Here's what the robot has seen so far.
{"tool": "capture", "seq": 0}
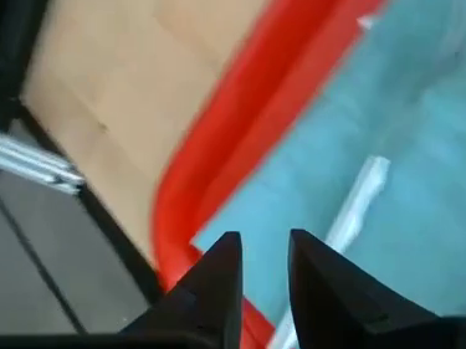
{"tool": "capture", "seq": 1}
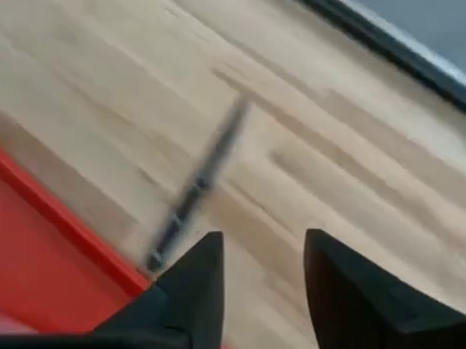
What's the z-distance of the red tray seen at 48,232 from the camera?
0.399 meters
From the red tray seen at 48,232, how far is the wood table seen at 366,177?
0.336 meters
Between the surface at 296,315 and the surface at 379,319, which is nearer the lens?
the surface at 379,319
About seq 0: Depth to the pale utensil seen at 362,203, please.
0.182 meters
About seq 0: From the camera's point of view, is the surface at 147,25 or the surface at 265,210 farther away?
the surface at 147,25
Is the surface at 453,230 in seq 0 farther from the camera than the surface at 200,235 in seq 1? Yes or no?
no
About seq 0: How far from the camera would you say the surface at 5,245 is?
2.141 meters
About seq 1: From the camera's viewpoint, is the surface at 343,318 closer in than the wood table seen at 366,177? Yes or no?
yes
